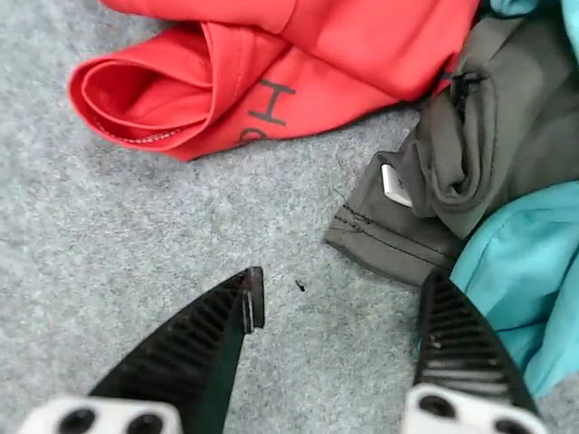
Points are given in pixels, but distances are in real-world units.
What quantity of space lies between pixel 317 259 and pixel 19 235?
0.447 ft

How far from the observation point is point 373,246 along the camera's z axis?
0.589 ft

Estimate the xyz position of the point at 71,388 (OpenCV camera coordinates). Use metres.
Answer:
(-0.101, 0.086, 0.201)

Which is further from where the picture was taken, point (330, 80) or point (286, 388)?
point (286, 388)

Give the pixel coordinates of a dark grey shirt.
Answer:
(480, 153)

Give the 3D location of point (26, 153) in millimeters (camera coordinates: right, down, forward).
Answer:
(-110, -26, 180)

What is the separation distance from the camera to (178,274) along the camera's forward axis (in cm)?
19.2

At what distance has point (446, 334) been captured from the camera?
0.095 meters

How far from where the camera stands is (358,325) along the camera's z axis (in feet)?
0.649

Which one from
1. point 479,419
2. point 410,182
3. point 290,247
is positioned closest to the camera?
point 479,419

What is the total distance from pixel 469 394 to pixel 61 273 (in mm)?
176

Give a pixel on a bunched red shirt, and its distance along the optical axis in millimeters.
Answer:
(270,63), 154 millimeters

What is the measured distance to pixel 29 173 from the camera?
18.2 centimetres

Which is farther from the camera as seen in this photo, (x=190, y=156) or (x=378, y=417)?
(x=378, y=417)

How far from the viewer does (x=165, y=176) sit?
7.22 inches

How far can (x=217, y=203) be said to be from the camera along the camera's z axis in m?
0.186

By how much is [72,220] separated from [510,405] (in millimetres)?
177

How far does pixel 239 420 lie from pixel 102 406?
0.151 m

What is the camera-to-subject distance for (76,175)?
18.3 centimetres
